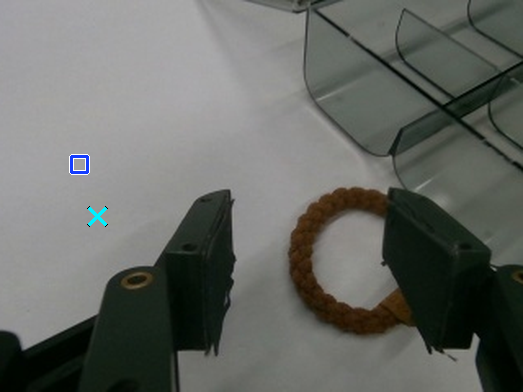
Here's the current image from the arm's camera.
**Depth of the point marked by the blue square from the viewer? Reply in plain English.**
Approximately 153 mm.

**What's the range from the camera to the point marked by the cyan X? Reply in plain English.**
The camera is 139 mm from the point marked by the cyan X.

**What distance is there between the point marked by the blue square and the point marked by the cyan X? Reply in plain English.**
30 mm

